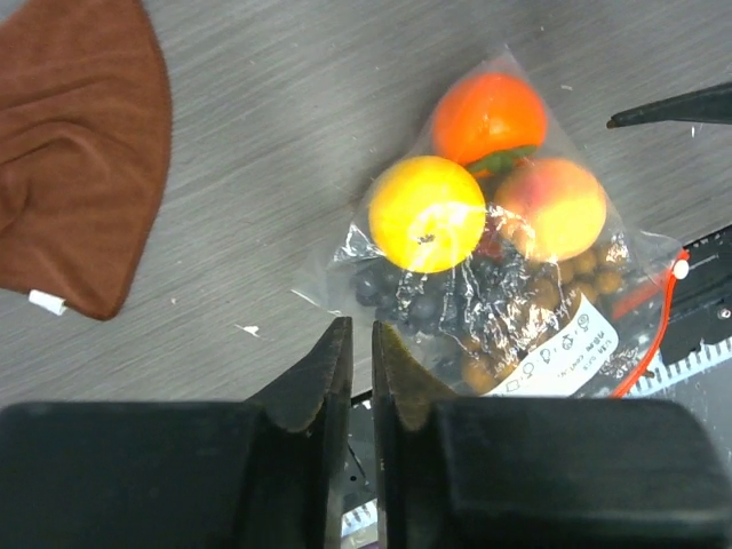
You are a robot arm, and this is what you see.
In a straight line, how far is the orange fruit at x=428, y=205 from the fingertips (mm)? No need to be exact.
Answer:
158 millimeters
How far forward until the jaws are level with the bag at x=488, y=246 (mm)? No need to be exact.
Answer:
134 millimeters
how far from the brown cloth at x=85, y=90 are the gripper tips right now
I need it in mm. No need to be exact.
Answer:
314 millimeters
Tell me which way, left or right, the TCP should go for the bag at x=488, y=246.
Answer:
right
